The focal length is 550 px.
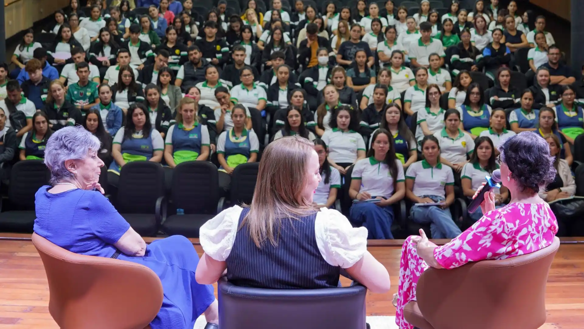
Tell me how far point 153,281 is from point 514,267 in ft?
3.49

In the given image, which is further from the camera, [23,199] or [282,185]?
[23,199]

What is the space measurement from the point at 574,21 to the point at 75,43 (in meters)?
6.32

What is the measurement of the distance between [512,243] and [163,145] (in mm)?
3702

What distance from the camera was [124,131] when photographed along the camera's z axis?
4824 mm

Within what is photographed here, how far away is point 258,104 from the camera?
566 centimetres

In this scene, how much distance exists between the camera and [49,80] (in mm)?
5957

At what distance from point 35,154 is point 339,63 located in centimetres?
349

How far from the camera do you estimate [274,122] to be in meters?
5.30

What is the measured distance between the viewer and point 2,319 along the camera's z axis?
101 inches

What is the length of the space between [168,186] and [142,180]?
282mm

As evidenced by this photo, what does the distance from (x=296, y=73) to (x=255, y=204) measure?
5.28 metres

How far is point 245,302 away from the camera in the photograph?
140 centimetres

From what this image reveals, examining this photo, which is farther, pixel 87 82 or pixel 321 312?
pixel 87 82

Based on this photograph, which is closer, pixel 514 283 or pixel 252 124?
pixel 514 283

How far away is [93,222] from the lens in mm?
1748

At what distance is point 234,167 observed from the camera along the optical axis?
470 centimetres

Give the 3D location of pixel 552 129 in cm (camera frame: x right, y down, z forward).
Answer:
(231, -31, 490)

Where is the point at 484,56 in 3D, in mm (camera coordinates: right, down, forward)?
(2306, -1287, 6613)

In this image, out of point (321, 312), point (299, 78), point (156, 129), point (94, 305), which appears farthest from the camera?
point (299, 78)

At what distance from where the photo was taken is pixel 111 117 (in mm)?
5309

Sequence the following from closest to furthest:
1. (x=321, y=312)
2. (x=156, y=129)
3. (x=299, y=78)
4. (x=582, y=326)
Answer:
(x=321, y=312) < (x=582, y=326) < (x=156, y=129) < (x=299, y=78)

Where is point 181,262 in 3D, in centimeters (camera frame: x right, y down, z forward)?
(-41, 36, 204)
